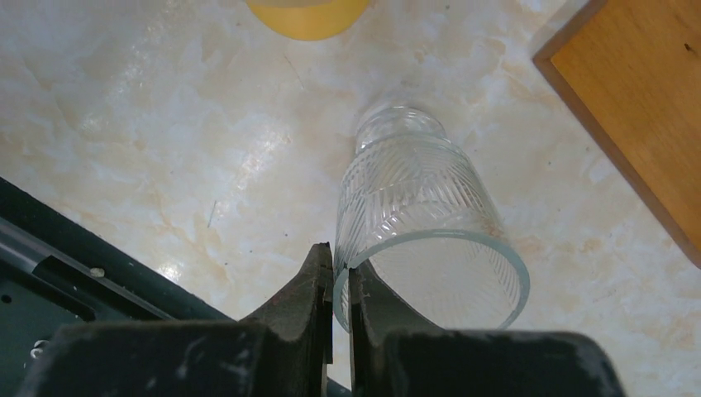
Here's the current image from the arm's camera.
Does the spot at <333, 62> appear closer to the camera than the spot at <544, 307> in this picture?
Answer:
yes
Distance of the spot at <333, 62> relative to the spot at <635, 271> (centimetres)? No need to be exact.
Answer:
27 cm
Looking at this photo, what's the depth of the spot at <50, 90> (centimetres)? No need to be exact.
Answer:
20 cm
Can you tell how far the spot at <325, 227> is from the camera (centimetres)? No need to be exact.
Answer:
24 cm
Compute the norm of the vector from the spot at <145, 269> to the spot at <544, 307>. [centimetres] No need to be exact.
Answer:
29 cm
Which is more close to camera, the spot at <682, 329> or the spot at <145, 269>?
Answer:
the spot at <145, 269>
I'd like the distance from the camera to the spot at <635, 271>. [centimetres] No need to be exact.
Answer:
27 cm
